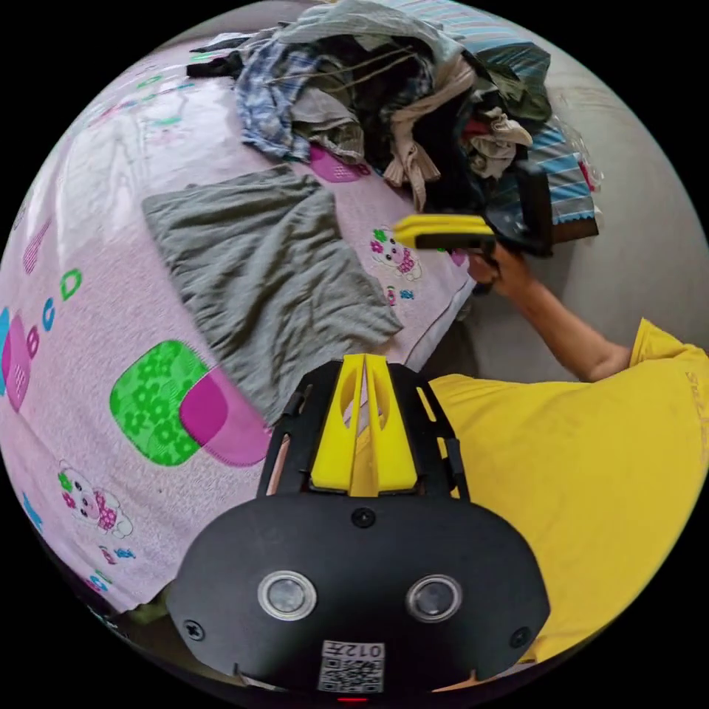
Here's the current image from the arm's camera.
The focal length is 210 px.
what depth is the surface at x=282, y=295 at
It's roughly 29.6 cm from the lens.
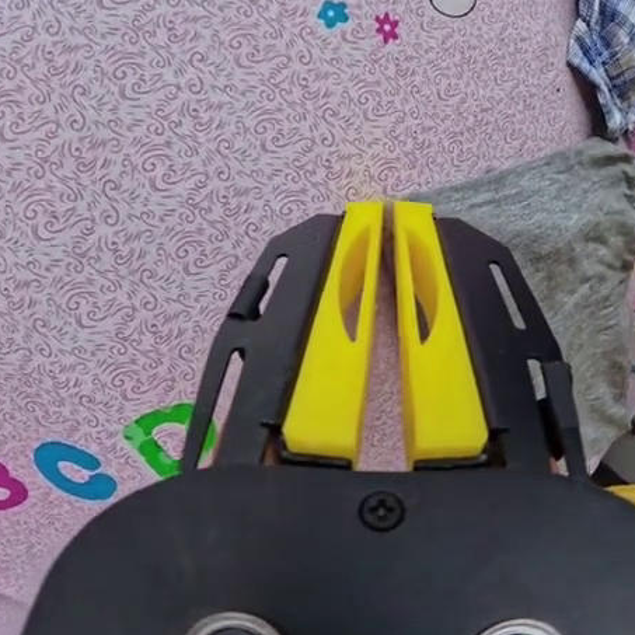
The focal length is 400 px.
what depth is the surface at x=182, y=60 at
It's roughly 15.9 cm from the lens.
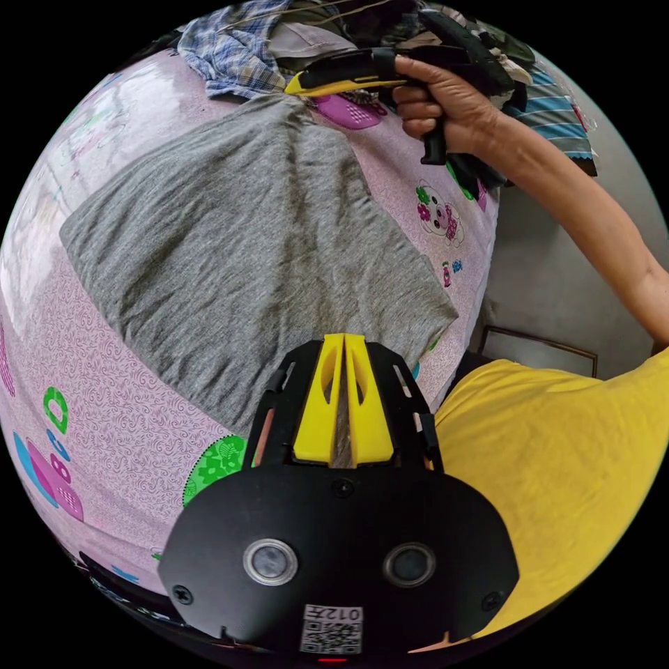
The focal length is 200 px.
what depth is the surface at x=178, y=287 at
It's roughly 12.7 cm from the lens.
